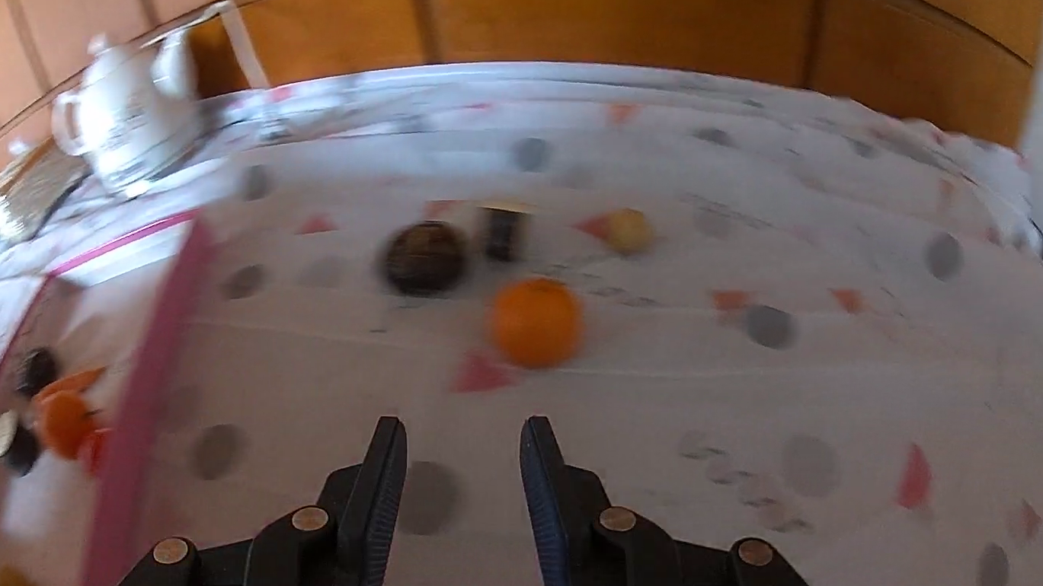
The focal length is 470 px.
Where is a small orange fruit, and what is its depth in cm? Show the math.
Position in the image: (533, 314)
Opposite edges: (489, 323), (581, 323)
Apparent span = 581 - 489 = 92 px
Actual span ~ 4.0 cm
Distance from the camera = focal length * actual span / apparent span = 470 * 4.0 / 92 = 20.4 cm
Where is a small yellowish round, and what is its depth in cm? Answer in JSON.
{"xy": [631, 232], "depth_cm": 24.1}
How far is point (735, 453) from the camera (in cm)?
16.2
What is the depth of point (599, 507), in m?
0.08
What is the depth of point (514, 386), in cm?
20.1
